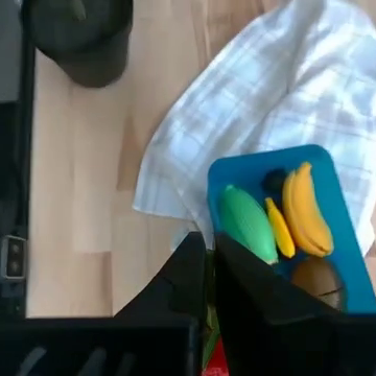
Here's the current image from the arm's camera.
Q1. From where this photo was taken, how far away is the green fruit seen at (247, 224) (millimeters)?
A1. 336 millimeters

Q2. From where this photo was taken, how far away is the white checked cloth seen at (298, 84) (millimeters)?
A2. 419 millimeters

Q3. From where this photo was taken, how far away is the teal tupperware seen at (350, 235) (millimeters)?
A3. 327 millimeters

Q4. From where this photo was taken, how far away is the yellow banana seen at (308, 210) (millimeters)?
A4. 352 millimeters

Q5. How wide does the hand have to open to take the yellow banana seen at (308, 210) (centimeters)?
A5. 3.6 centimeters

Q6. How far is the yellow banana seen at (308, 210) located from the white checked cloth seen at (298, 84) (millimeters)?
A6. 166 millimeters

